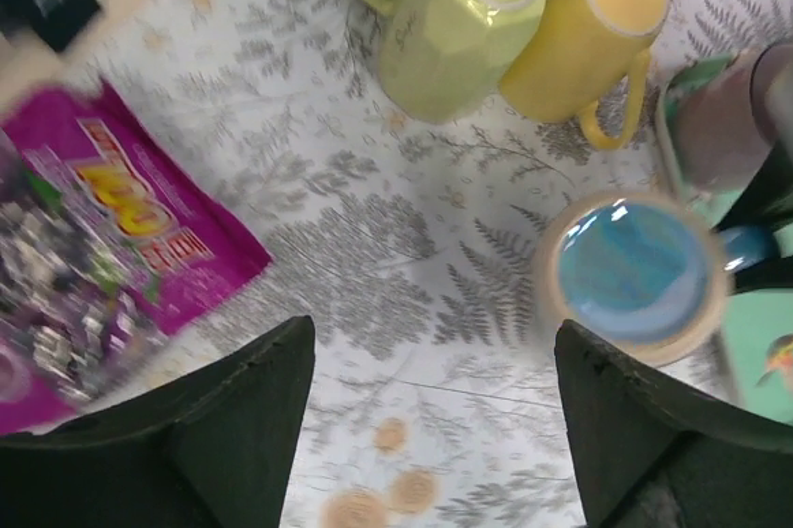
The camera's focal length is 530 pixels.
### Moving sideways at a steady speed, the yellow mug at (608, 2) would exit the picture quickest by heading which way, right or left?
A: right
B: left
A

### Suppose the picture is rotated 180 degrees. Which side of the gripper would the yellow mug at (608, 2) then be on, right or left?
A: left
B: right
A

